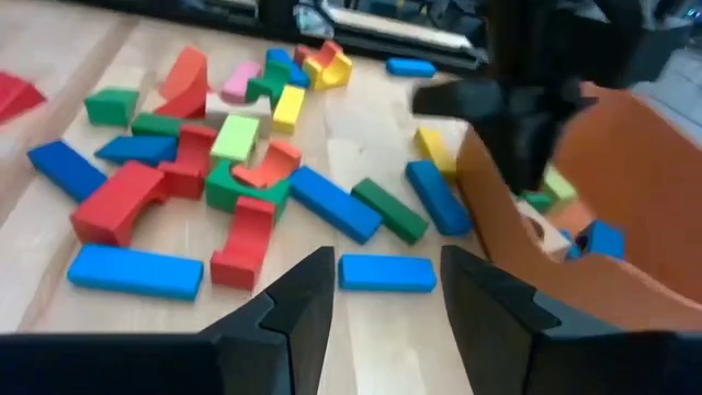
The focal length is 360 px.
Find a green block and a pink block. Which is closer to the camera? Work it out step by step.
Green block: at (408, 225), depth ≈ 30.7 cm
Pink block: at (247, 71), depth ≈ 40.8 cm
Compare the depths: 30.7 < 40.8
Closer: green block
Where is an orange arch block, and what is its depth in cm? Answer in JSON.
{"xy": [279, 165], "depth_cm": 30.9}
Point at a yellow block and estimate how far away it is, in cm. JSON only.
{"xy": [289, 108], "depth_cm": 37.7}
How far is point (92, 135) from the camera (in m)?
0.30
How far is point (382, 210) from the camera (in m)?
0.31
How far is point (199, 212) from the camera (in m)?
0.28
